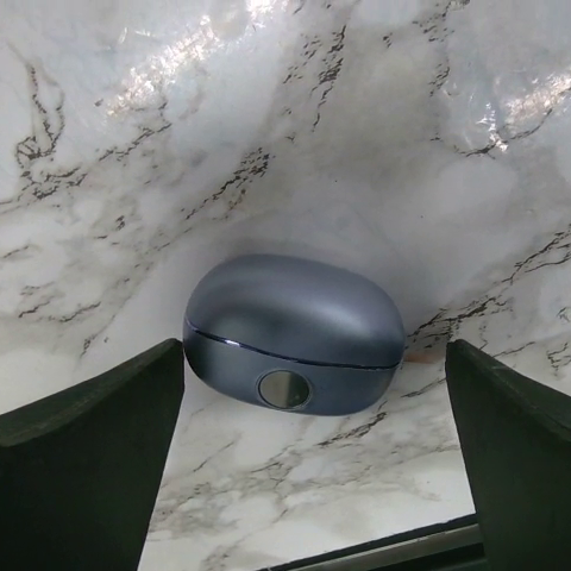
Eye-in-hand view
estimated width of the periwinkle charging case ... 6.0 cm.
